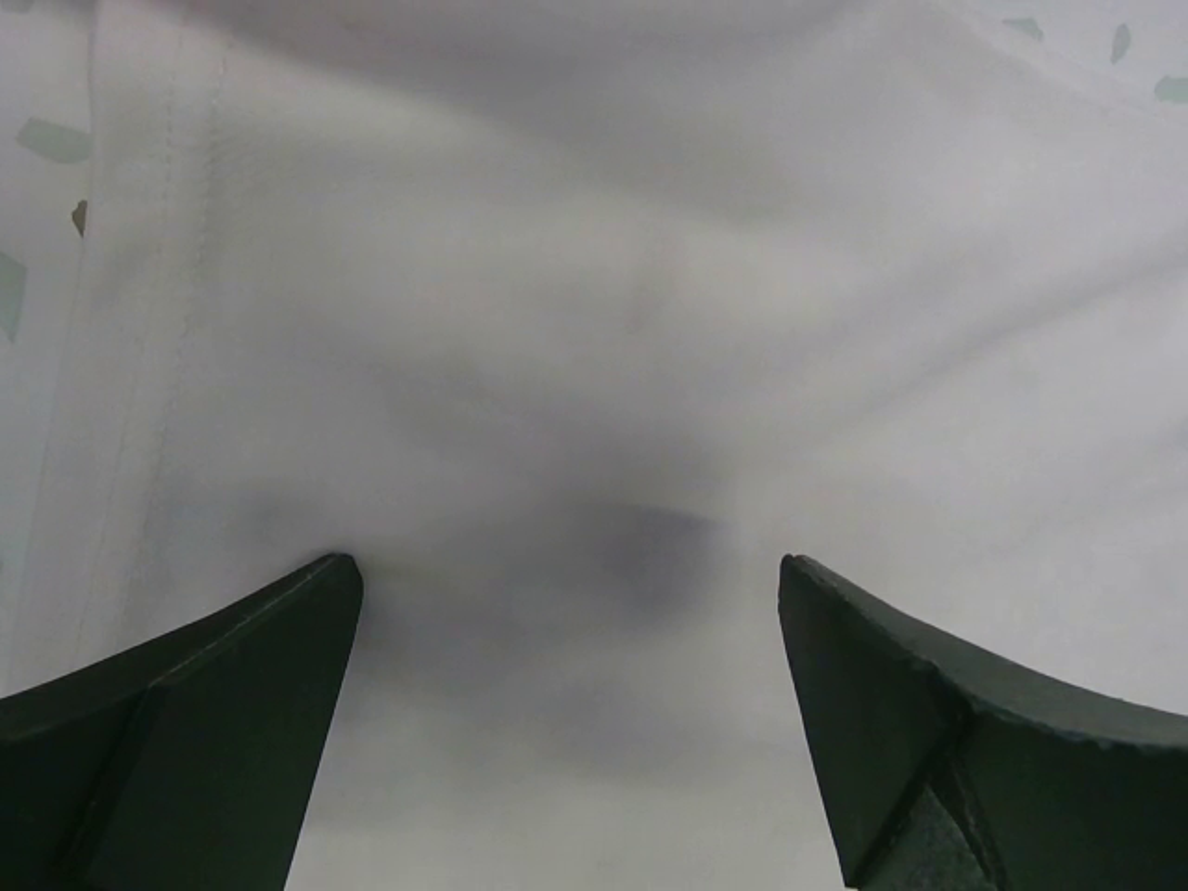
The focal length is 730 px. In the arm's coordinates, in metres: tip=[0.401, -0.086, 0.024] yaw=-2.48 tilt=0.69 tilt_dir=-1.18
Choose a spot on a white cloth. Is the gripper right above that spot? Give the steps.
White cloth: pixel (567, 310)
Going straight down, the gripper lands at: (554, 549)
Gap right in the picture ≈ 0.003 m
Gap up in the picture ≈ 0.052 m
Picture right, in the arm's axes = (cos(yaw), sin(yaw)) = (cos(-2.48), sin(-2.48)) = (-0.789, -0.614)
Picture up, in the arm's axes = (-sin(yaw), cos(yaw)) = (0.614, -0.789)
Move = gap right × picture right + gap up × picture up = 0.003 × (-0.789, -0.614) + 0.052 × (0.614, -0.789) = (0.030, -0.043) m
New position = tip + move = (0.401, -0.086) + (0.030, -0.043) = (0.431, -0.129) m
Distance to move = √(0.030² + (-0.043)²) = 0.052 m
Lined up (within 0.02 m)? 0.052 ≥ 0.02, so no
